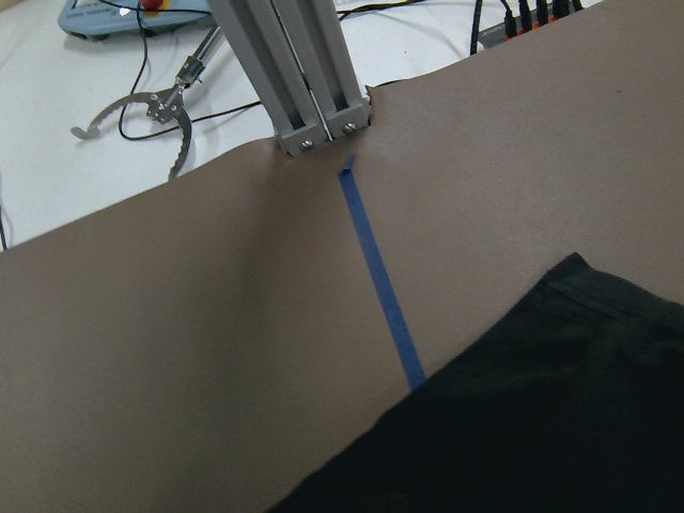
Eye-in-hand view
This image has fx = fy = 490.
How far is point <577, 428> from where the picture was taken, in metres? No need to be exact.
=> Roughly 0.24 metres.
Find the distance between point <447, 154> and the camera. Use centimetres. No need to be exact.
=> Depth: 33 centimetres.
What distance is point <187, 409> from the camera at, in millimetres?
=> Close to 299 millimetres.
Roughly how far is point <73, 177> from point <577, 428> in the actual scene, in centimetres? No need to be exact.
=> 57 centimetres
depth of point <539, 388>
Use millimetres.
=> 252 millimetres.
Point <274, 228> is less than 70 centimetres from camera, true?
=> Yes
